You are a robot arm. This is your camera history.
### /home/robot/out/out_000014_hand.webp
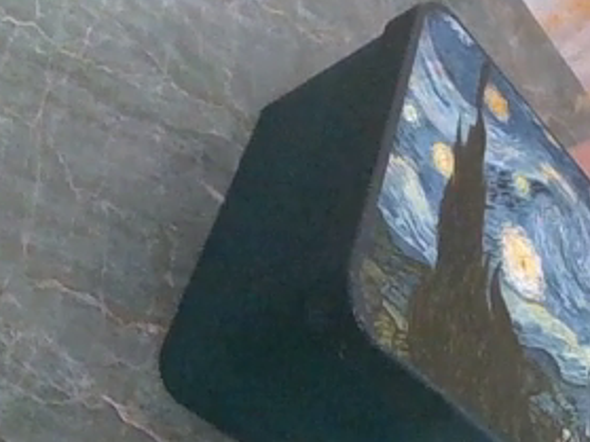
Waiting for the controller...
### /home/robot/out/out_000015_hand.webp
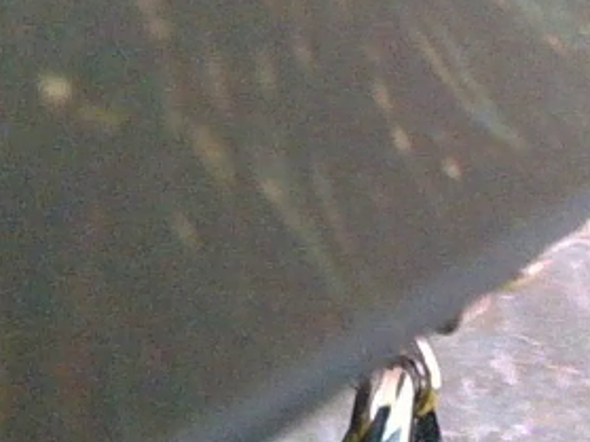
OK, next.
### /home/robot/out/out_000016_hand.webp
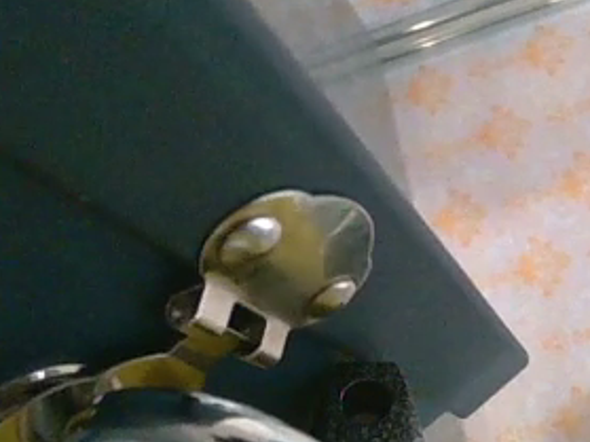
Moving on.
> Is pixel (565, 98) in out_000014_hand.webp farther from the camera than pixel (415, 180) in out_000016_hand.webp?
No.
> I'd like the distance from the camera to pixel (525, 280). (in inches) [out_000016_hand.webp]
Approximately 29.9 inches.
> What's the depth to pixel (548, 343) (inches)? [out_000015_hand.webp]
Approximately 10.4 inches.
